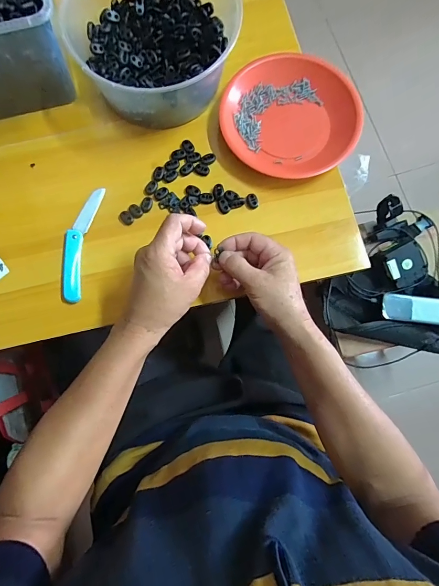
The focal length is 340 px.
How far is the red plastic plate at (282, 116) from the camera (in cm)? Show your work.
Edge pixels: (218, 116), (363, 116)
Actual size across the view ≈ 20.9 cm
Size in the image = 363 − 218 = 145 px
Depth = focal length × actual size ÷ size in the image = 340 × 20.9 ÷ 145 = 49.0 cm
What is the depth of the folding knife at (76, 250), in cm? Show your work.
Edge pixels: (95, 190), (69, 304)
Actual size across the view ≈ 16.1 cm
Size in the image = √((95 − 69)² + (304 − 190)²) = 117 px
Depth = focal length × actual size ÷ size in the image = 340 × 16.1 ÷ 117 = 46.8 cm
